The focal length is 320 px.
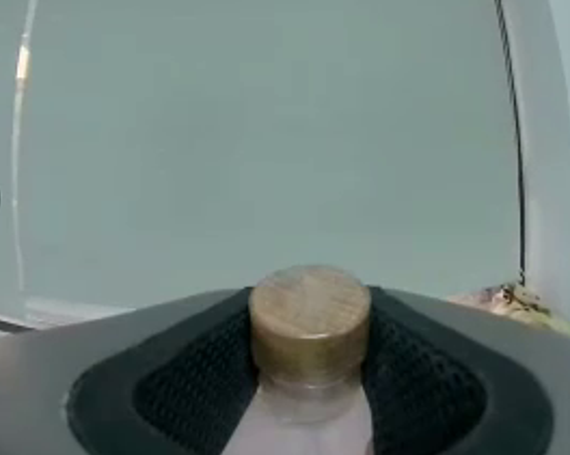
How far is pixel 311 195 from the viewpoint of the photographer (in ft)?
3.14

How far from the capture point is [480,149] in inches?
36.59

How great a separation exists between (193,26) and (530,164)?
1.20 m

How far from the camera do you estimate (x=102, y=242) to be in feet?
3.28

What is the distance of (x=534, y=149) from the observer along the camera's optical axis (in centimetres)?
87.5

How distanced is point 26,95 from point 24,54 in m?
0.16

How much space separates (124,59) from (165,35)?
0.509 feet

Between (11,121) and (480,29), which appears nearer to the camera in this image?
(480,29)

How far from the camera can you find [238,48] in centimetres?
87.7

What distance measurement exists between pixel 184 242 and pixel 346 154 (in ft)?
1.81

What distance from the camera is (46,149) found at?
954mm

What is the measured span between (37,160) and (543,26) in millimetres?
1709

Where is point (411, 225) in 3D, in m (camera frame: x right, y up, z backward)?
(0.384, -0.005, -0.974)

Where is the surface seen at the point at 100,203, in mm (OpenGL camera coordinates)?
(-580, 49, -978)

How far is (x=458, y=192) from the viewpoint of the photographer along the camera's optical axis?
0.96 metres

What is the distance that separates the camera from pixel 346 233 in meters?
0.98

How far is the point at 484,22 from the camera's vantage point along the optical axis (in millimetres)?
842

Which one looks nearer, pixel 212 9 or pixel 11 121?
pixel 212 9

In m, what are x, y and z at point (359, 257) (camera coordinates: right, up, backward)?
(0.221, -0.096, -0.992)

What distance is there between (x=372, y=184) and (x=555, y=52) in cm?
69.8
